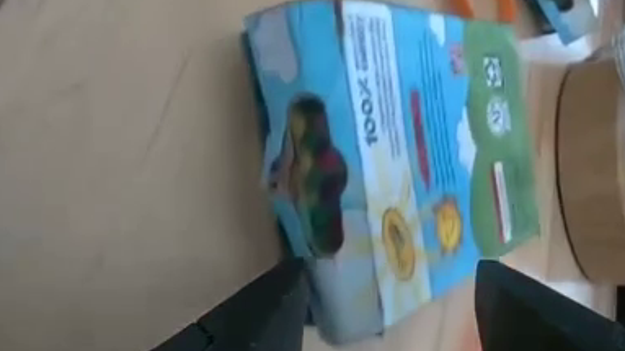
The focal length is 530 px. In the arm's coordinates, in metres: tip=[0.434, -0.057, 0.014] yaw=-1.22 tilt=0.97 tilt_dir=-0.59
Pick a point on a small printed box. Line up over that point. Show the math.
Small printed box: pixel (397, 170)
Spot straight below the gripper: (383, 275)
Offset right in the picture ≈ 0.004 m
Offset up in the picture ≈ 0.024 m
Picture right, in the arm's axes = (cos(yaw), sin(yaw)) = (cos(-1.22), sin(-1.22)) = (0.344, -0.939)
Picture up, in the arm's axes = (-sin(yaw), cos(yaw)) = (0.939, 0.344)
Move = offset right · picture right + offset up · picture up = 0.004 · (0.344, -0.939) + 0.024 · (0.939, 0.344) = (0.024, 0.004) m
New position = tip + move = (0.434, -0.057) + (0.024, 0.004) = (0.458, -0.053) m
Length of the move = √(0.024² + 0.004²) = 0.024 m
Lined up before the move (within 0.02 m)? 0.024 ≥ 0.02, so no
